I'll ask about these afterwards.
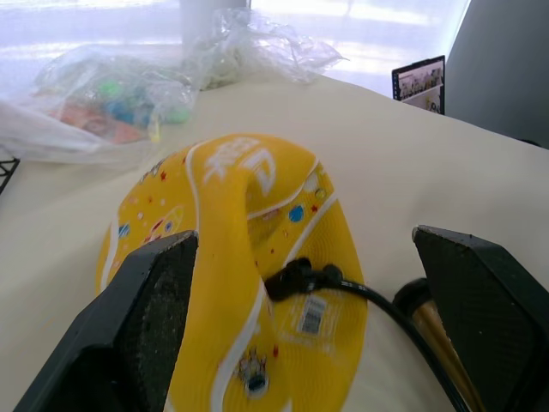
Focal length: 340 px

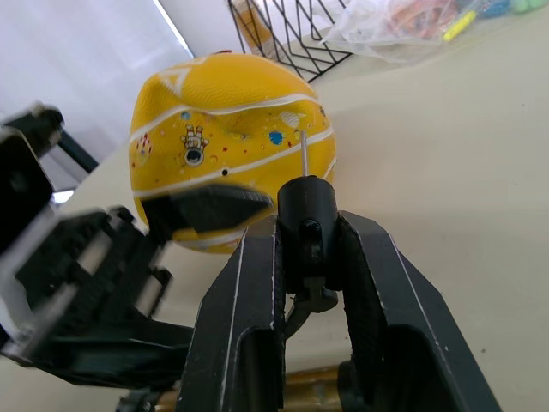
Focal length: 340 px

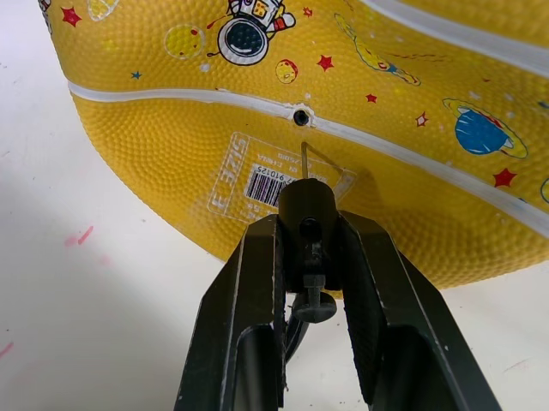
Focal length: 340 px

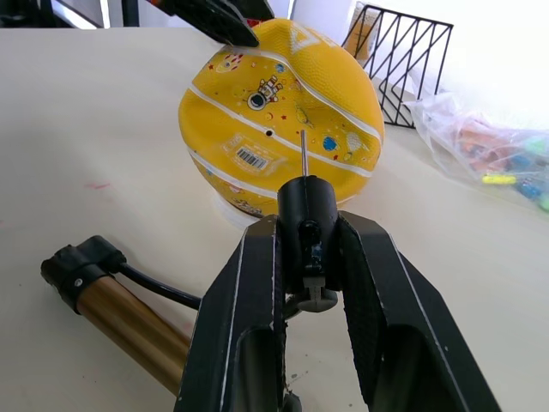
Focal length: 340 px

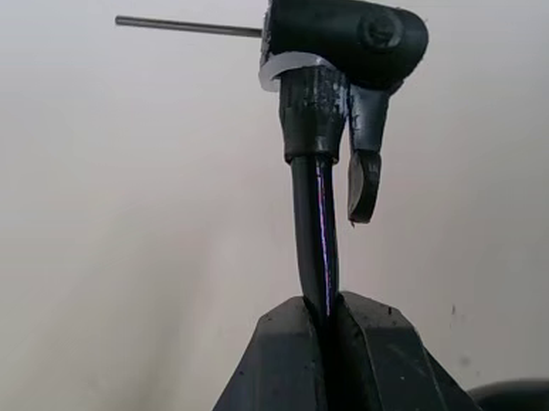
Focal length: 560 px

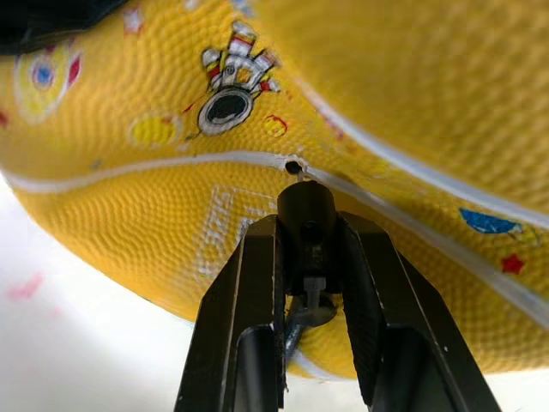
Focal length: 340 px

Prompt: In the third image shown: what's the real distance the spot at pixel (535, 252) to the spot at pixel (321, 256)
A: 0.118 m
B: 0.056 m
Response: B

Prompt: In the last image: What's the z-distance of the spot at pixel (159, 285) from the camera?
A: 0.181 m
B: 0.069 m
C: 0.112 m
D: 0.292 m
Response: C

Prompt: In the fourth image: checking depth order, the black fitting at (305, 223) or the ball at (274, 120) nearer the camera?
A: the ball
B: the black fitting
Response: B

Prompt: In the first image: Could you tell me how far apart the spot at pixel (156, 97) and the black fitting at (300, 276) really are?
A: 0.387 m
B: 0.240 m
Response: A

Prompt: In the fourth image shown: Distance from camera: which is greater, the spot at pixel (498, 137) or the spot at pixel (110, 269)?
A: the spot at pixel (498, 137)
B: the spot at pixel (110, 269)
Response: A

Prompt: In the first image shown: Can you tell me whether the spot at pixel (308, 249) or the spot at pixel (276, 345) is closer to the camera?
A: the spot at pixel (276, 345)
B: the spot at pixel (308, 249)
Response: A

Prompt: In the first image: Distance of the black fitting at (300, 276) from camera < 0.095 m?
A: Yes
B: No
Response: B

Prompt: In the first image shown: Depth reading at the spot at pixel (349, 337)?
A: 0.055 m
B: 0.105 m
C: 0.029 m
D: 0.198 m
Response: D

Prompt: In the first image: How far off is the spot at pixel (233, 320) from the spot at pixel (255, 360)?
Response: 0.018 m

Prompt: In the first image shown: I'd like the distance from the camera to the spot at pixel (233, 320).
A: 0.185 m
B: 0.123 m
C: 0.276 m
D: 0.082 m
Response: B

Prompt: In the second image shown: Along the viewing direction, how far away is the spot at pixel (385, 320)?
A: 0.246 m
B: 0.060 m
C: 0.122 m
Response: B

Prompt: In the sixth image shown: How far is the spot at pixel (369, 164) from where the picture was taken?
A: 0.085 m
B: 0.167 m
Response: A

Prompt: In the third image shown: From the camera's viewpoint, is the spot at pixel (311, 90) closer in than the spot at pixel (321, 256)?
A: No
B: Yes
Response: A

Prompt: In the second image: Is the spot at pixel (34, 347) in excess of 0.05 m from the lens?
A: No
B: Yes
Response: B

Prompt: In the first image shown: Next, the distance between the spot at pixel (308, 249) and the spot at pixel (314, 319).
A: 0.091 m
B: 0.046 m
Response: B

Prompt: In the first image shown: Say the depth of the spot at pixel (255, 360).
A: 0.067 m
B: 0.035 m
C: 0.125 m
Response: C

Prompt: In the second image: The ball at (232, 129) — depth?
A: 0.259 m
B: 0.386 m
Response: A

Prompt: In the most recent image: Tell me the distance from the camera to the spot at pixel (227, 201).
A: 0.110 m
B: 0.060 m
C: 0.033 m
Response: A

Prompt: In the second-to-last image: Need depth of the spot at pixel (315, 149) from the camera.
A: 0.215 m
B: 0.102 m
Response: B

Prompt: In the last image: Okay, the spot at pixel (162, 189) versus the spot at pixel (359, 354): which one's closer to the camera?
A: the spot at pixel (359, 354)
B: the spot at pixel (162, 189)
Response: A

